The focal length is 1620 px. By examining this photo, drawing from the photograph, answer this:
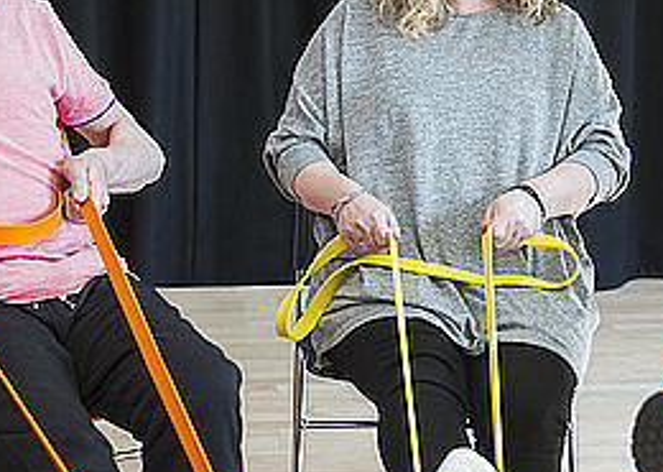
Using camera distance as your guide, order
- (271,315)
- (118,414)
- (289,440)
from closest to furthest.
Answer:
(118,414), (289,440), (271,315)

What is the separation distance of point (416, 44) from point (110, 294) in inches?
24.0

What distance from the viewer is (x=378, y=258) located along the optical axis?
2.37 m

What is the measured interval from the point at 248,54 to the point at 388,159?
2.46 meters

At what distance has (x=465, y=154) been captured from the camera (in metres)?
2.45

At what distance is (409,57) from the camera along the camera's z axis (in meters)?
2.49

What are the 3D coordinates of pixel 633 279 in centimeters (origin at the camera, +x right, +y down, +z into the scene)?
(94, 14, 505)

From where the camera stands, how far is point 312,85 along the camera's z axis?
2536mm

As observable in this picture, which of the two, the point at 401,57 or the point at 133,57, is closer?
the point at 401,57

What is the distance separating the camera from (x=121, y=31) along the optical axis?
4.86 m

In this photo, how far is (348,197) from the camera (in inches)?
92.6

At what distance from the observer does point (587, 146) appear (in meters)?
2.48

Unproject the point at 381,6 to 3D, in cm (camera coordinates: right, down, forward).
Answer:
(8, -35, 253)

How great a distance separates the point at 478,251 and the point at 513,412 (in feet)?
0.94

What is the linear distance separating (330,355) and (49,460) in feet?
1.83

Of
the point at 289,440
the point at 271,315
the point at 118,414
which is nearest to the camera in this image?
the point at 118,414

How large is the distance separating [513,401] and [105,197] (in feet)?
2.14

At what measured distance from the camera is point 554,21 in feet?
8.30

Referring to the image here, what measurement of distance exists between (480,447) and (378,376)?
7.1 inches

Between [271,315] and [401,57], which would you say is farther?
[271,315]

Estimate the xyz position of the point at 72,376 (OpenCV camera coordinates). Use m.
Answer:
(-0.35, 0.19, 2.20)

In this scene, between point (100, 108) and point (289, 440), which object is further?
point (289, 440)

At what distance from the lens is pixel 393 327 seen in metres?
2.36
